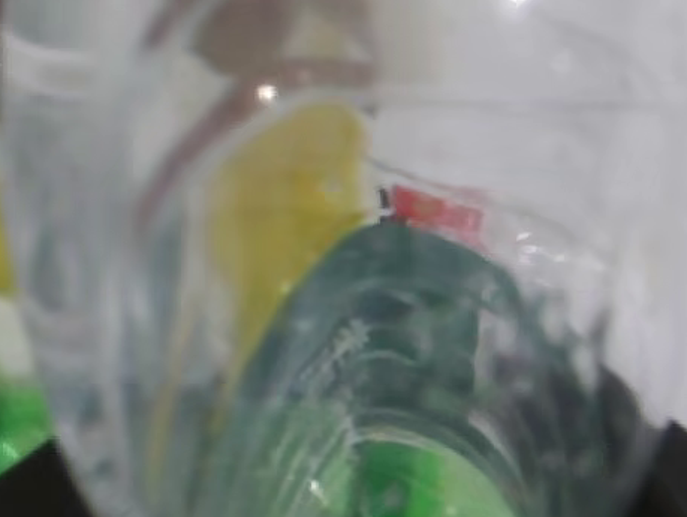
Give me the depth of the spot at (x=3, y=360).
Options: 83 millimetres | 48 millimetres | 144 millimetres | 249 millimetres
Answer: 249 millimetres
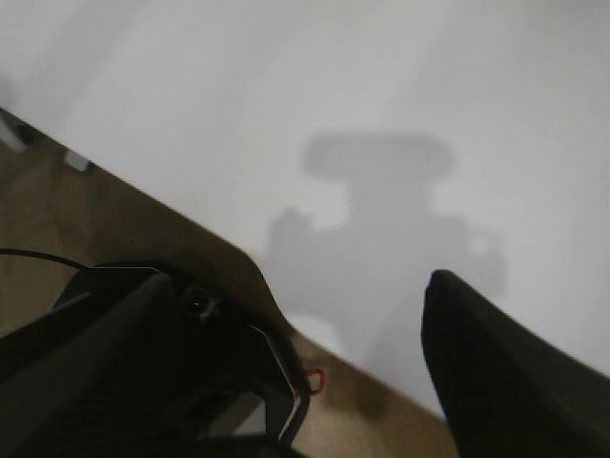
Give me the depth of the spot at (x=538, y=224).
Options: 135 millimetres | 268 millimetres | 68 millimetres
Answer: 268 millimetres
